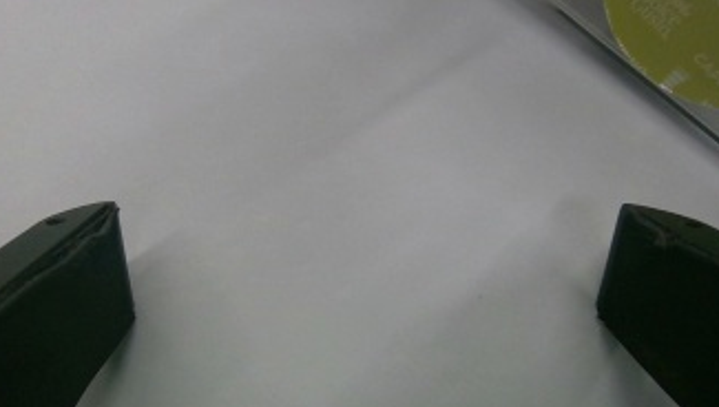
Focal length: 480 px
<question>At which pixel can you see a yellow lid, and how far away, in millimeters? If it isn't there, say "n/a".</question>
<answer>(711, 29), 101 mm</answer>
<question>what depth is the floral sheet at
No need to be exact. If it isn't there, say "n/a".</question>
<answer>n/a</answer>
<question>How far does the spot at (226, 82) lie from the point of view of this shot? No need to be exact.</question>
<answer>Approx. 119 mm</answer>
